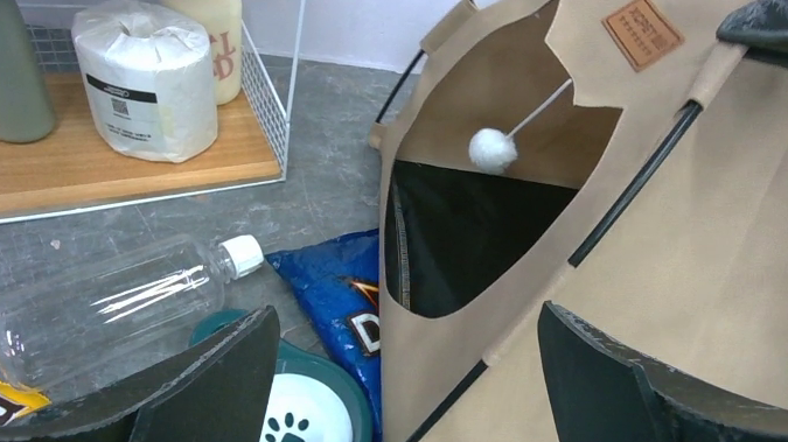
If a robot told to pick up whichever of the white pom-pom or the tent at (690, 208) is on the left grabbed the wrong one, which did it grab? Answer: The tent
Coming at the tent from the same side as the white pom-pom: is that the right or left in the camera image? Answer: Left
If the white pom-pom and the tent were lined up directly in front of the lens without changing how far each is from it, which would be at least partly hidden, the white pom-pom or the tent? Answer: The white pom-pom
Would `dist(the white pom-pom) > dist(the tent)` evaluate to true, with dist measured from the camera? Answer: Yes
